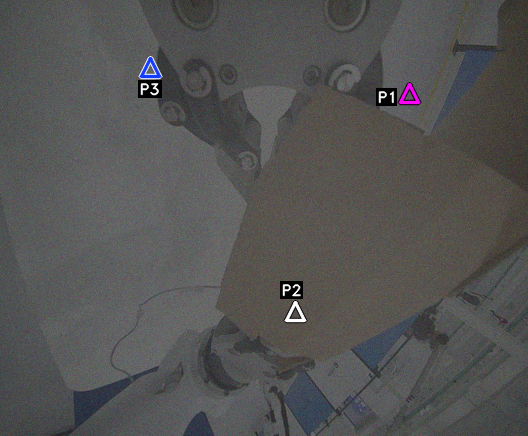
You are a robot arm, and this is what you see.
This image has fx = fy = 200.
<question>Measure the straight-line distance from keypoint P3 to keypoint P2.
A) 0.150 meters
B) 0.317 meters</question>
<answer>B) 0.317 meters</answer>
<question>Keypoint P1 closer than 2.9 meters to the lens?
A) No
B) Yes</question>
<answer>B) Yes</answer>
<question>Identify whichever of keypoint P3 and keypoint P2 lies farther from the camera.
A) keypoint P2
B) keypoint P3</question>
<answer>B) keypoint P3</answer>
